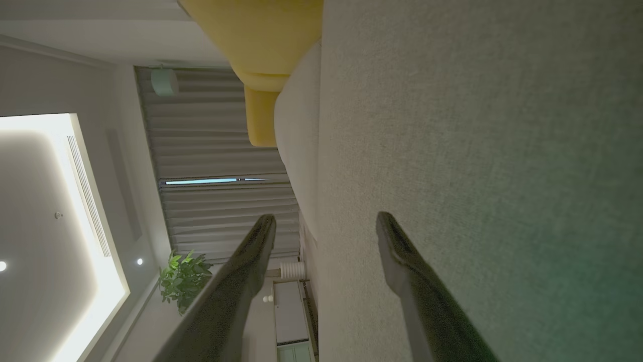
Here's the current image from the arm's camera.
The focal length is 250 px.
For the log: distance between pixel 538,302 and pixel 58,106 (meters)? Approximately 3.445 m.
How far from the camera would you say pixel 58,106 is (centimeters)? Approximately 219.7 cm.
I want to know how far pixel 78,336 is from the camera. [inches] Approximately 94.2 in.
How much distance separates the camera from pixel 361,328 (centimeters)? Approximately 23.0 cm.
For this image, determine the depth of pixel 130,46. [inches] Approximately 79.6 in.
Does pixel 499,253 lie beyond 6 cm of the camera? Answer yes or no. Yes.
